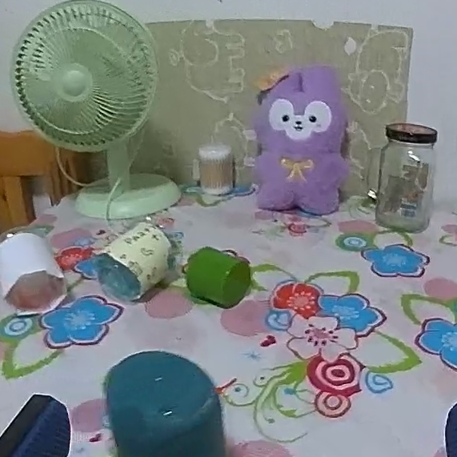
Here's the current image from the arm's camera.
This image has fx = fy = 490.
Which vertical direction in the frame gets the green fan over to the green cup?
Down

Is the green cup too broad to fit between fingers with a 6in opening? (Y/N)
N

If the robot picked up the green fan, would it need to carry it left or right to reach the green cup?
Right

